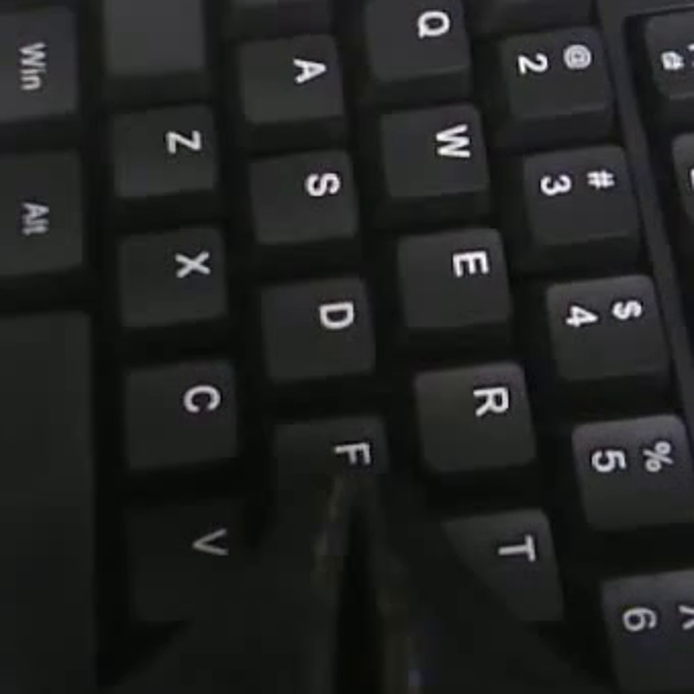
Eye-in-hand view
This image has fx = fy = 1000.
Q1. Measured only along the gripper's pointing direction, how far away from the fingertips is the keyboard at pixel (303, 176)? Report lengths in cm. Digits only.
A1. 4

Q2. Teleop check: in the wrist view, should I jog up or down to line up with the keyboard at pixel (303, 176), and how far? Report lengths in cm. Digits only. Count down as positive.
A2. -4

